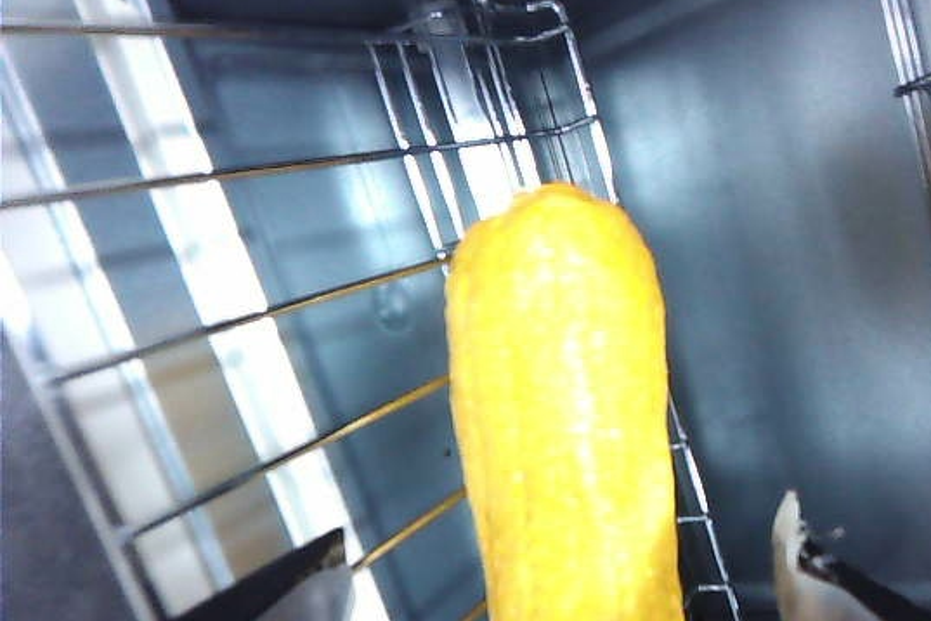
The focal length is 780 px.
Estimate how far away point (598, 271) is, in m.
0.145
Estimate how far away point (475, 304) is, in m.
0.150
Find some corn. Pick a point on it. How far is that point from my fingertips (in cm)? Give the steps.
Where the fingertips would meet: at (567, 549), depth ≈ 13.4 cm
Corn: at (557, 335), depth ≈ 14.4 cm
Ahead = object depth - fingertip depth = 14.4 - 13.4 = 1.0 cm
Right of the fingertips ≈ -0.2 cm
Down from the fingertips ≈ -3.8 cm
Distance = sqrt(ahead^2 + right^2 + down^2) = sqrt(1.0^2 + (-0.2)^2 + (-3.8)^2) = 3.9 cm
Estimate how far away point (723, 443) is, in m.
0.323
